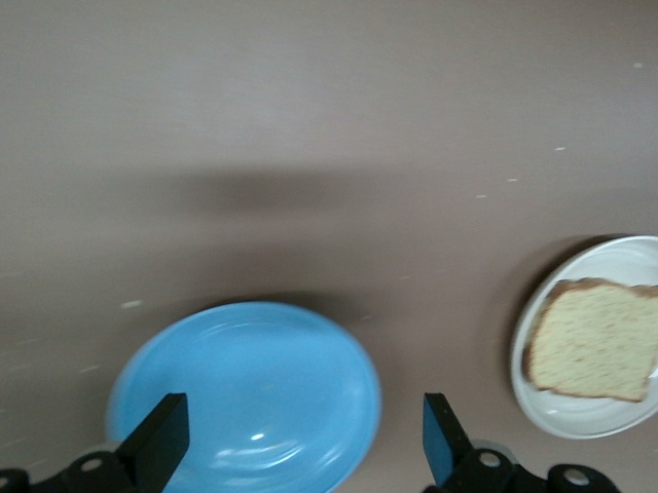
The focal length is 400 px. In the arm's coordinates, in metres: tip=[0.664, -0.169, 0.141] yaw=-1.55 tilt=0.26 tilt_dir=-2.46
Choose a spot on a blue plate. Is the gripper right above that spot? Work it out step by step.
Blue plate: pixel (280, 385)
Going straight down, the gripper lands at: (286, 275)
Offset right in the picture ≈ -0.010 m
Offset up in the picture ≈ -0.092 m
Picture right, in the arm's axes = (cos(yaw), sin(yaw)) = (cos(-1.55), sin(-1.55)) = (0.021, -1.000)
Picture up, in the arm's axes = (-sin(yaw), cos(yaw)) = (1.000, 0.021)
Move = offset right × picture right + offset up × picture up = -0.010 × (0.021, -1.000) + (-0.092) × (1.000, 0.021) = (-0.092, 0.008) m
Target = tip + move = (0.664, -0.169) + (-0.092, 0.008) = (0.572, -0.161) m
Length of the move = √((-0.092)² + 0.008²) = 0.092 m
Lined up (within 0.02 m)? 0.092 ≥ 0.02, so no
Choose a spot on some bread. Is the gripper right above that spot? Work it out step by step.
Bread: pixel (592, 348)
Going straight down, the gripper lands at: (286, 275)
Offset right in the picture ≈ 0.280 m
Offset up in the picture ≈ -0.092 m
Picture right, in the arm's axes = (cos(yaw), sin(yaw)) = (cos(-1.55), sin(-1.55)) = (0.021, -1.000)
Picture up, in the arm's axes = (-sin(yaw), cos(yaw)) = (1.000, 0.021)
Move = offset right × picture right + offset up × picture up = 0.280 × (0.021, -1.000) + (-0.092) × (1.000, 0.021) = (-0.086, -0.282) m
Target = tip + move = (0.664, -0.169) + (-0.086, -0.282) = (0.578, -0.451) m
Length of the move = √((-0.086)² + (-0.282)²) = 0.295 m
Lined up (within 0.02 m)? 0.295 ≥ 0.02, so no
